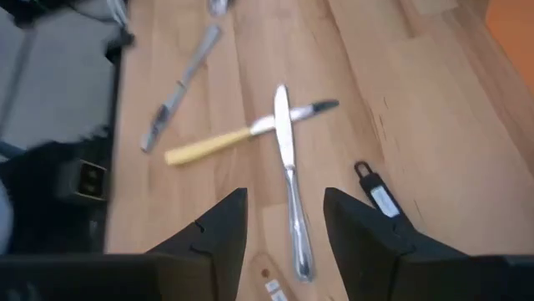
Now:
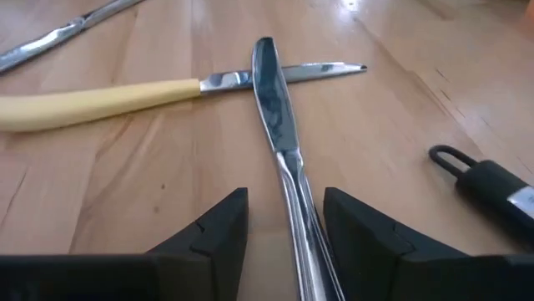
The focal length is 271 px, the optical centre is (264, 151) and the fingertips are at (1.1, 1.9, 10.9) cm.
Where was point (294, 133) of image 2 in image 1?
[292, 159]
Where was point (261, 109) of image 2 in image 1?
[279, 143]
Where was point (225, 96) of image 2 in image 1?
[263, 135]
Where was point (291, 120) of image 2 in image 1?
[293, 151]
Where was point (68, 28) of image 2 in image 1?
[178, 93]
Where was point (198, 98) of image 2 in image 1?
[250, 138]
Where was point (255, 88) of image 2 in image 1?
[276, 130]
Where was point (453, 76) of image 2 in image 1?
[392, 104]
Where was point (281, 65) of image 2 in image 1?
[289, 110]
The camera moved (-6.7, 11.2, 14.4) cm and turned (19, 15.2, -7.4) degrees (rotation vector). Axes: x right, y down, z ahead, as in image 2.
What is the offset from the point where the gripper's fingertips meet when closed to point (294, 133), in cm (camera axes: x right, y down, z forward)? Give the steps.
Match in image 1: (292, 159)
Lens distortion: small
With the camera's turn undone = (292, 159) rotated by (-19, -15.2, 7.4) degrees = (211, 253)
Parallax in y = 253 - 133 = 120 px
Pixels from centre = 253 - 151 = 102 px
Depth = (focal length * move down - pixels from centre * move ahead) / parallax = (271 * 11.2 - 102 * 14.4) / 120 = (3035.2 - 1468.8) / 120 = 1566.4 / 120 = 13.1 cm
Right of the camera = (x - centre x) * depth / focal length = (294 - 264) * 13.1 / 271 = 1.5 cm
Down from the camera = (y - centre y) * depth / focal length = (133 - 151) * 13.1 / 271 = -0.9 cm
From the fingertips = (right, down, depth) - fingertips = (1.5, -0.9, 13.1) - (1.1, 1.9, 10.9) = (0.4, -2.8, 2.2) cm
Between the fingers? no
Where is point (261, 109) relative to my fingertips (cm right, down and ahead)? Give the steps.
Match in image 1: (279, 143)
Lens distortion: small
With the camera's turn undone = (279, 143) rotated by (-19, -15.2, 7.4) degrees = (200, 234)
Parallax in y = 234 - 109 = 125 px
Pixels from centre = 234 - 151 = 83 px
Depth = (focal length * move down - pixels from centre * move ahead) / parallax = (271 * 11.2 - 83 * 14.4) / 125 = (3035.2 - 1195.2) / 125 = 1840 / 125 = 14.7 cm
Right of the camera = (x - centre x) * depth / focal length = (261 - 264) * 14.7 / 271 = -0.2 cm
Down from the camera = (y - centre y) * depth / focal length = (109 - 151) * 14.7 / 271 = -2.3 cm
From the fingertips = (right, down, depth) - fingertips = (-0.2, -2.3, 14.7) - (1.1, 1.9, 10.9) = (-1.3, -4.2, 3.8) cm
Between the fingers? no
